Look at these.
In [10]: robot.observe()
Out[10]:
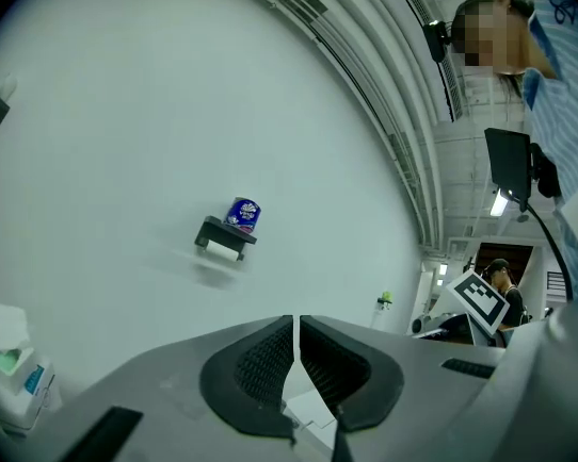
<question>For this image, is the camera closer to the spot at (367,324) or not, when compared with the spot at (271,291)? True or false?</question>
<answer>False.</answer>
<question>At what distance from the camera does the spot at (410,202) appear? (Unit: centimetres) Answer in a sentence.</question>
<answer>The distance from the camera to the spot at (410,202) is 225.3 cm.</answer>
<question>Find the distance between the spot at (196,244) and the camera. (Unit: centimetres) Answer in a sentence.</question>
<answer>The image puts the spot at (196,244) at a depth of 49.3 cm.</answer>
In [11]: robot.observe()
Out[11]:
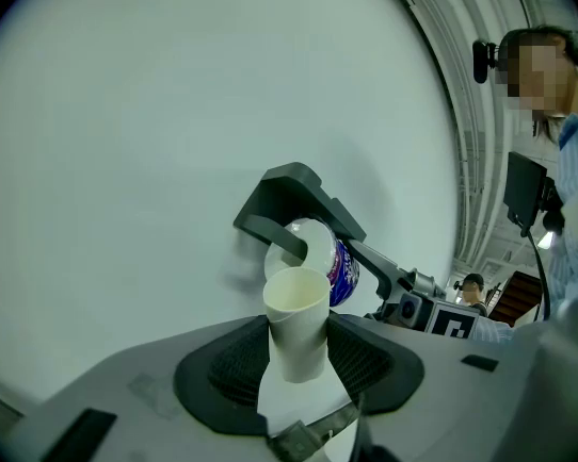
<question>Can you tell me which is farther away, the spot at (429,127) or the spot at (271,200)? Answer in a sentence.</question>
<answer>Between the spot at (429,127) and the spot at (271,200), the greater distance from the camera belongs to the spot at (429,127).</answer>
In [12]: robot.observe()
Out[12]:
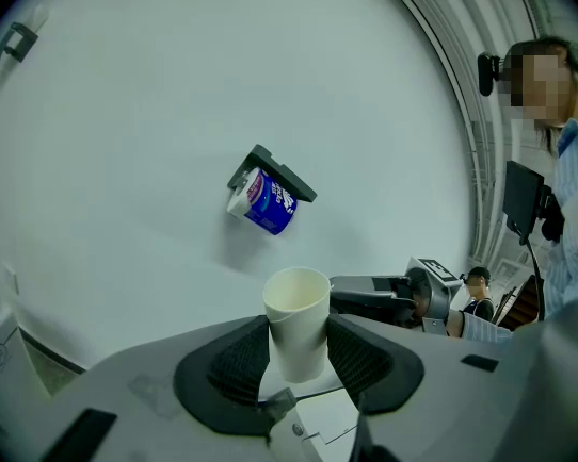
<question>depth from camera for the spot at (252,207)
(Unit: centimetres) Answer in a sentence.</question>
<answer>The camera depth at the spot at (252,207) is 26.8 cm.</answer>
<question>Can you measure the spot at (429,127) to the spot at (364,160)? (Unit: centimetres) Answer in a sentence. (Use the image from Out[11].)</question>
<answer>As the crow flies, the spot at (429,127) to the spot at (364,160) is 64.6 cm.</answer>
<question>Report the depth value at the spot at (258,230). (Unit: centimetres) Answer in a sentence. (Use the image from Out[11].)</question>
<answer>As far as I can tell, the spot at (258,230) is 17.9 cm from the camera.</answer>
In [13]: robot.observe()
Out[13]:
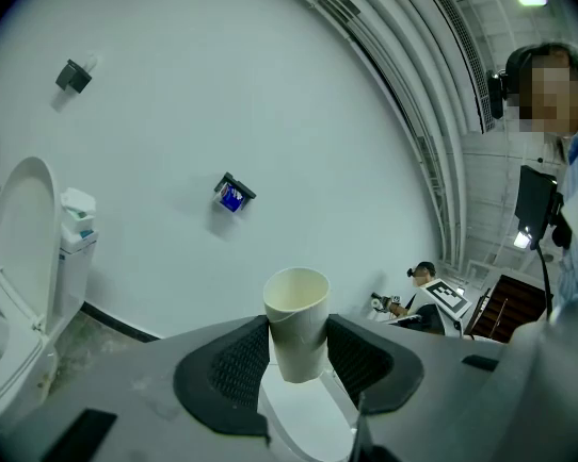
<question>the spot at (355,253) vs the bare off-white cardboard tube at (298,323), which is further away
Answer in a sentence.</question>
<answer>Of the spot at (355,253) and the bare off-white cardboard tube at (298,323), the one with the larger depth is the spot at (355,253).</answer>
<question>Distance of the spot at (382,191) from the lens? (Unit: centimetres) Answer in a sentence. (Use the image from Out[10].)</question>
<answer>Along the camera's viewing axis, the spot at (382,191) is 143.3 cm out.</answer>
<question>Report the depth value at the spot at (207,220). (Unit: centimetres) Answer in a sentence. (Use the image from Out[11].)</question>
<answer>The spot at (207,220) is at a depth of 20.7 cm.</answer>
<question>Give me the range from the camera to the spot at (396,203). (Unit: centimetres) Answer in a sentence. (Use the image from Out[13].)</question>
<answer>The z-distance from the camera to the spot at (396,203) is 139.2 cm.</answer>
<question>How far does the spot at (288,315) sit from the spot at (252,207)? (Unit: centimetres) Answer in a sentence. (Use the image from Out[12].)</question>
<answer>In the real scene, the spot at (252,207) and the spot at (288,315) are separated by 20.8 cm, point to point.</answer>
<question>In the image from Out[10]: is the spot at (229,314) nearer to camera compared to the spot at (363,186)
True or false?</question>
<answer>True.</answer>
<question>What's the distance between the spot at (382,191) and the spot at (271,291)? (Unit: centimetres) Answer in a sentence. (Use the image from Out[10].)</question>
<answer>A straight line from the spot at (382,191) to the spot at (271,291) would be 141.5 cm long.</answer>
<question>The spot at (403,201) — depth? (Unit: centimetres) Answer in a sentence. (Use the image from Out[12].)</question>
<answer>The distance from the camera to the spot at (403,201) is 63.3 cm.</answer>
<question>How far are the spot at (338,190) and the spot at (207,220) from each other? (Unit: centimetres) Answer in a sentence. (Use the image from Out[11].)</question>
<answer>The distance from the spot at (338,190) to the spot at (207,220) is 24.7 cm.</answer>
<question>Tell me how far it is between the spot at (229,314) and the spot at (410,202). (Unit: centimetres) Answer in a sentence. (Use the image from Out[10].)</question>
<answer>The Euclidean distance from the spot at (229,314) to the spot at (410,202) measures 290.0 cm.</answer>
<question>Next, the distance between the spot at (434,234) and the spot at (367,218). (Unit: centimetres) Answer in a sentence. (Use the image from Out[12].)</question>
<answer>The distance from the spot at (434,234) to the spot at (367,218) is 80.7 cm.</answer>
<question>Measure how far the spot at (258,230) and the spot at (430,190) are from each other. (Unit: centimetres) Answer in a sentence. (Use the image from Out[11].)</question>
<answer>From the spot at (258,230) to the spot at (430,190) it is 88.8 cm.</answer>
